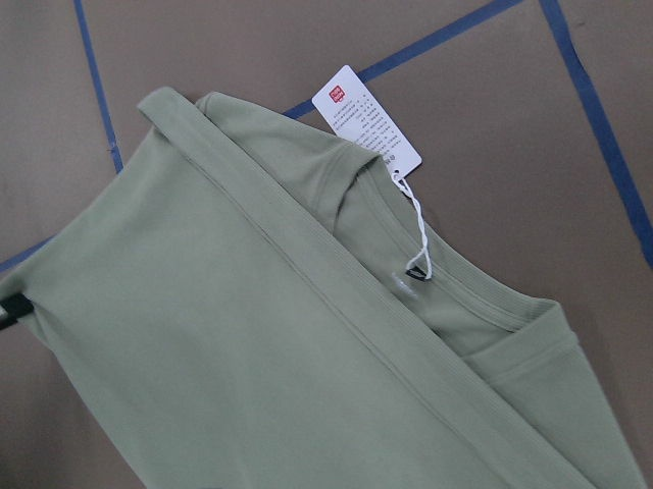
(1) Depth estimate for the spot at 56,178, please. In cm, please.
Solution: about 49.6cm
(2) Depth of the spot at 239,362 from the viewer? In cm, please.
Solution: about 38.5cm
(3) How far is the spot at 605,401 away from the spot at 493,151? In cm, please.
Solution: about 17.4cm
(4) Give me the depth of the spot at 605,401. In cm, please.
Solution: about 29.0cm
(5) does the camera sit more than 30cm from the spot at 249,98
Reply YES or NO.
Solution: YES
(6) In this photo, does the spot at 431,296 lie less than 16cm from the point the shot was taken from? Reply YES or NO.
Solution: NO
